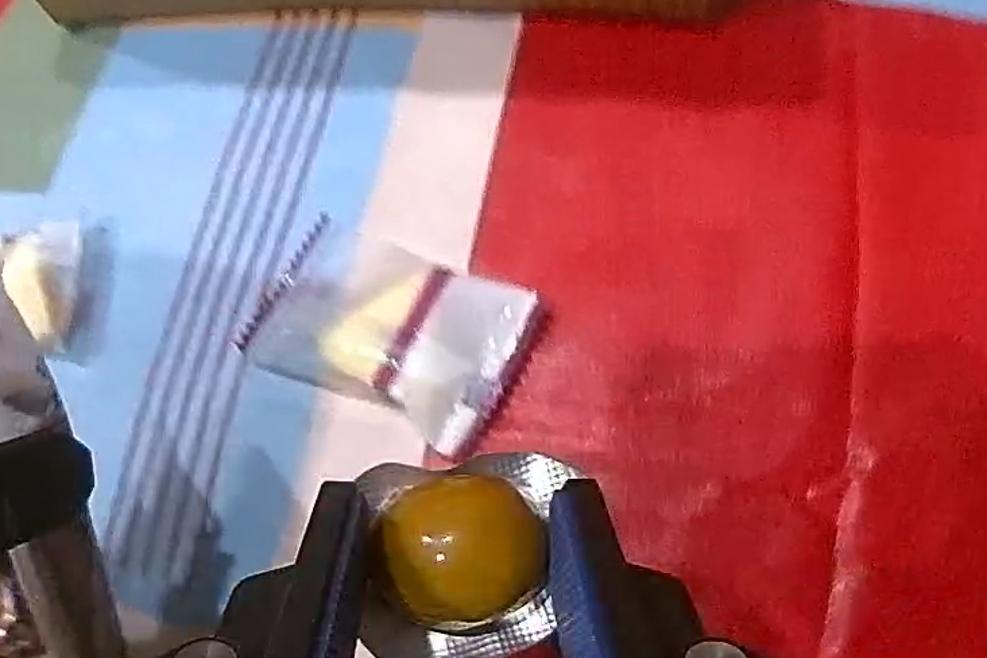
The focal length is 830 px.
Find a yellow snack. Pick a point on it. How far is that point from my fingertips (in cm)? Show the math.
Where the fingertips would meet: at (464, 510), depth ≈ 12.9 cm
Yellow snack: at (463, 546), depth ≈ 11.1 cm
Ahead = object depth - fingertip depth = 11.1 - 12.9 = -1.8 cm
Right of the fingertips ≈ 0.0 cm
Down from the fingertips ≈ 0.0 cm
Total distance = √(ahead² + right² + down²) = √((-1.8)² + 0.0² + 0.0²) = 1.8 cm
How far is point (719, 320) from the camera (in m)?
0.190
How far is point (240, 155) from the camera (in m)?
0.235
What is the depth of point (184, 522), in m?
0.194
